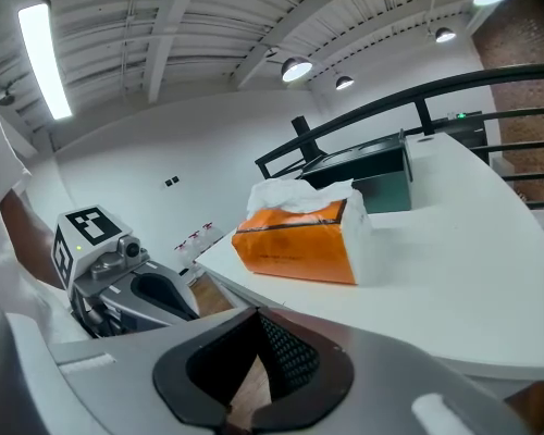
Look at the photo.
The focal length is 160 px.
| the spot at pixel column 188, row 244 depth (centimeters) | 221 |
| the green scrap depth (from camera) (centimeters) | no green scrap visible |
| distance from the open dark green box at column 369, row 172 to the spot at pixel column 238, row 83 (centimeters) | 376 |
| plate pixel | no plate in view |
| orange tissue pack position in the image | column 304, row 239 |
